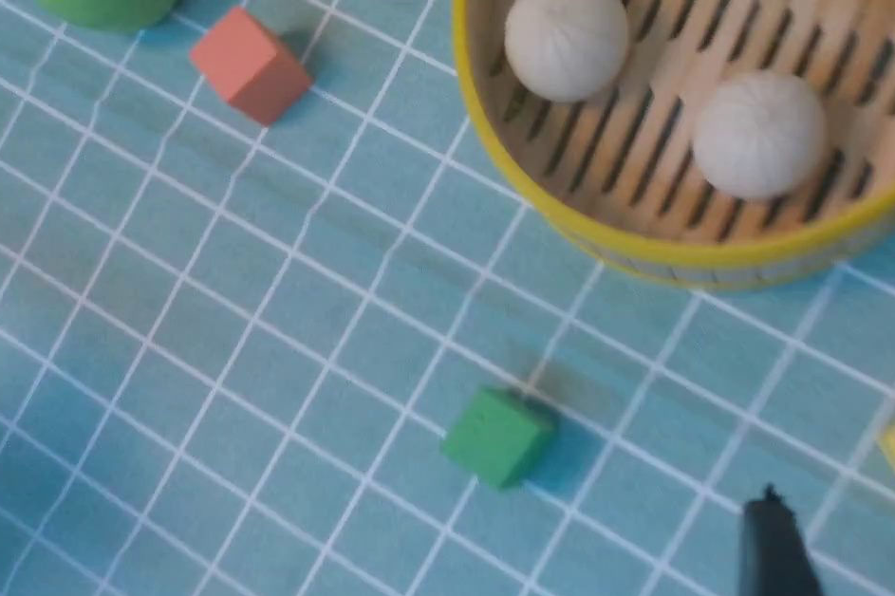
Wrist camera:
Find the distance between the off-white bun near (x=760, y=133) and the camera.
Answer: about 32.4 centimeters
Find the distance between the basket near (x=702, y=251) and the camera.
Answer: about 32.7 centimeters
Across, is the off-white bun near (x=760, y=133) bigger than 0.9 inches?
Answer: yep
